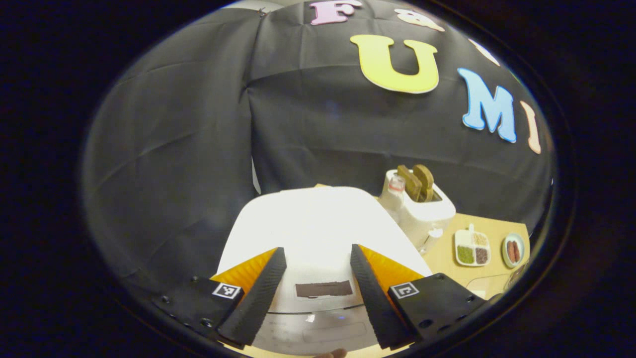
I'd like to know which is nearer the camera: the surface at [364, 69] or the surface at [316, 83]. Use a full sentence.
Looking at the surface at [364, 69] and the surface at [316, 83], the camera sits closer to the surface at [364, 69].
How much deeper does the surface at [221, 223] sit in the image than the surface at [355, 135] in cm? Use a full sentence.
Relative to the camera, the surface at [221, 223] is deeper than the surface at [355, 135] by 8.8 cm.
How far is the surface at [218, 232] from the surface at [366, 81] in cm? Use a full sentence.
Taking depth into account, the surface at [218, 232] and the surface at [366, 81] are 76.8 cm apart.
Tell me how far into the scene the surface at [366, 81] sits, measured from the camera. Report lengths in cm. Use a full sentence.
From where the picture was taken, the surface at [366, 81] is about 33.2 cm away.
